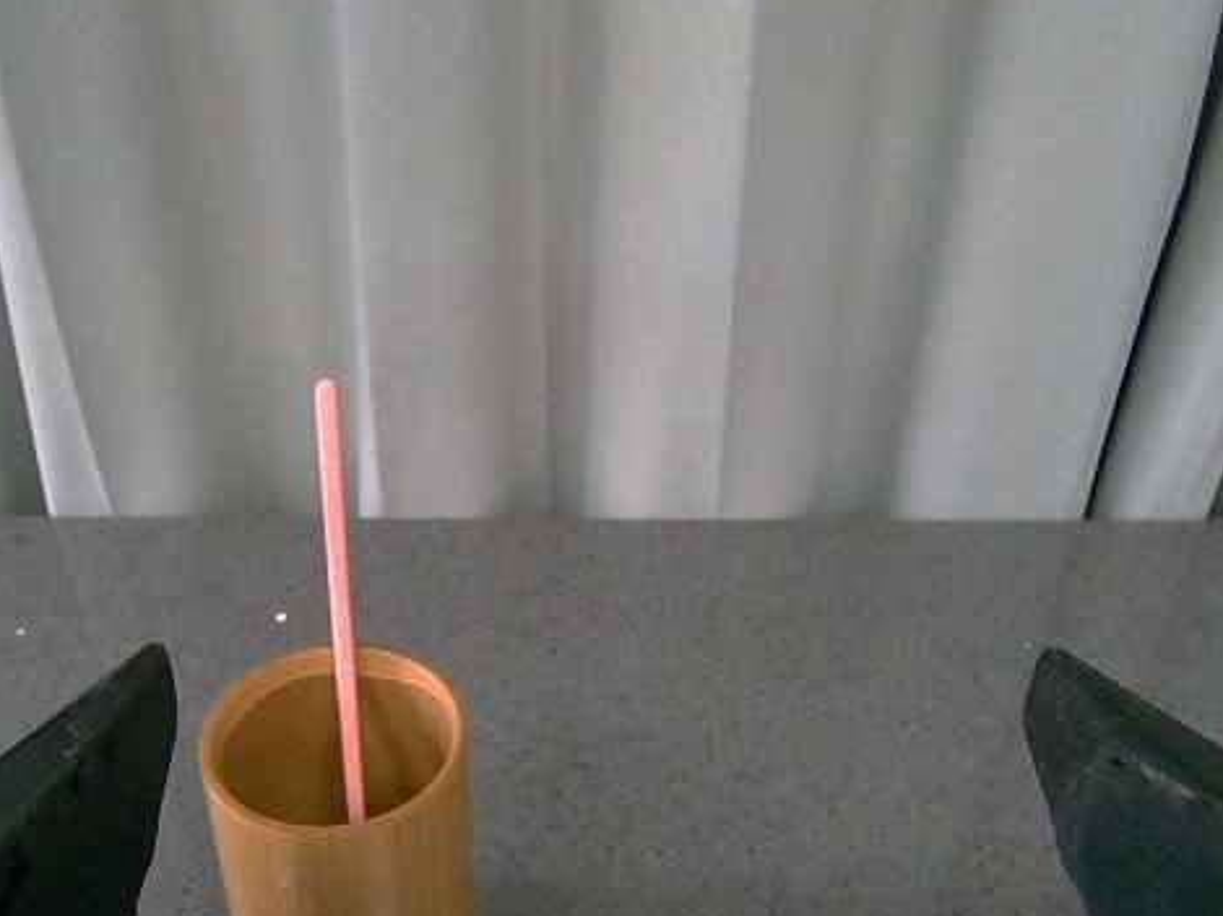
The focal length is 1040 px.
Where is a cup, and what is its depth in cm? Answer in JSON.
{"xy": [352, 912], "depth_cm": 29.7}
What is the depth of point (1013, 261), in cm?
56.5
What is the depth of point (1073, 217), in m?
0.551
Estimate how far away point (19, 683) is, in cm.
52.7
